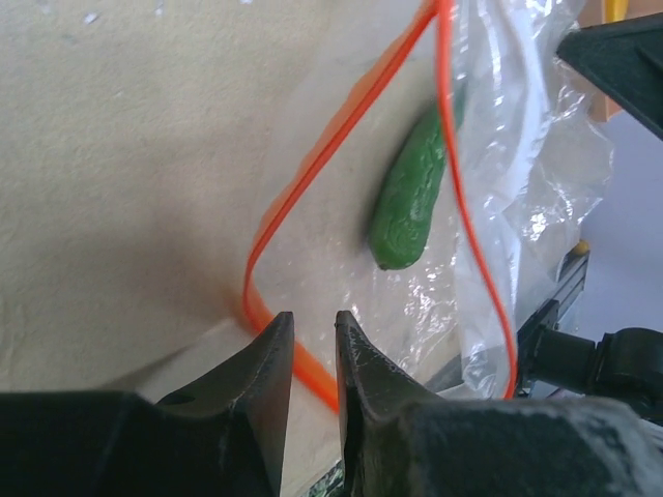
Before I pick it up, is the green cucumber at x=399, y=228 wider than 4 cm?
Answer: No.
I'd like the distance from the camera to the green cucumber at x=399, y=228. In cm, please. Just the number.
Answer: 20.0
